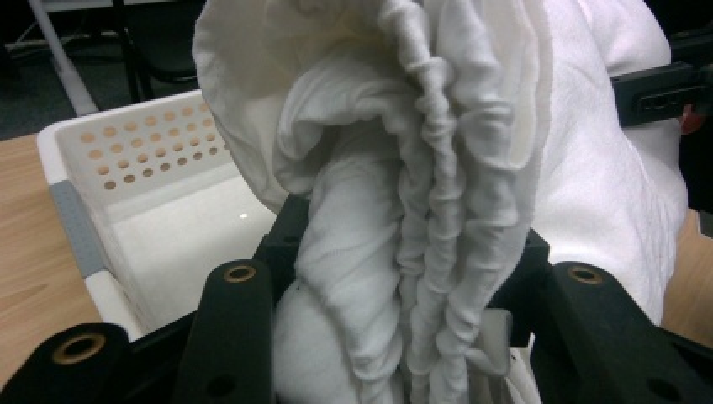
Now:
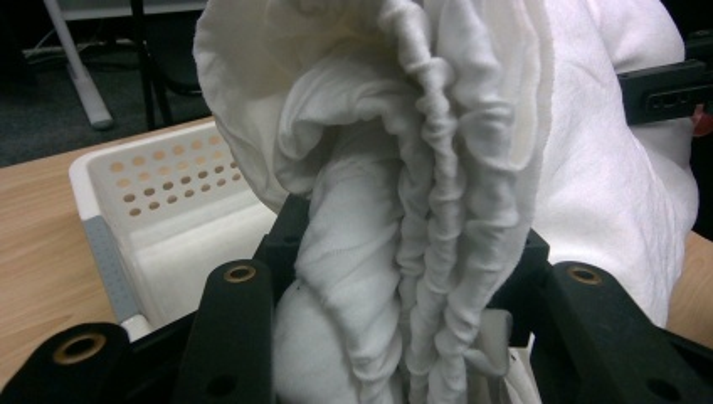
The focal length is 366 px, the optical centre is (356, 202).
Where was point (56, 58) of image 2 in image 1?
[39, 51]
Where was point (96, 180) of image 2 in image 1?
[66, 150]
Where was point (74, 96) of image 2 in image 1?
[60, 90]
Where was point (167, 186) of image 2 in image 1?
[142, 158]
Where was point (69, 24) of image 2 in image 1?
[51, 16]
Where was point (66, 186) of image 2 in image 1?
[41, 163]
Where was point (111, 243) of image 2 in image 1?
[78, 205]
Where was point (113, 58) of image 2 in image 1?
[99, 50]
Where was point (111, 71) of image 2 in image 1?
[97, 64]
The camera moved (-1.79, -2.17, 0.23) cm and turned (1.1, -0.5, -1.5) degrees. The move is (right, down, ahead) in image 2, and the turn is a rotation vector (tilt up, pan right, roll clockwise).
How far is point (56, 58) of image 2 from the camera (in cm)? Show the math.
In image 1: (39, 51)
Lens distortion: small
Without the rotation = (39, 51) rotated by (-1.1, 0.5, 1.5) degrees = (51, 52)
Disparity in y = 52 - 58 = -6 px, too small to triangulate
Depth ≈ 151.1 cm
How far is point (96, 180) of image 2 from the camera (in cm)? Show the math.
In image 1: (66, 150)
Lens distortion: small
Without the rotation = (66, 150) rotated by (-1.1, 0.5, 1.5) degrees = (73, 150)
Disparity in y = 150 - 180 = -30 px
Pixels from centre = 150 - 202 = -52 px
Depth = (focal length · move down - pixels from centre · move ahead) / disparity = (366 · (-2.17) - (-52) · 0.23) / (-30) = (-794.22 - (-11.96)) / (-30) = -782.26 / (-30) = 26.1 cm
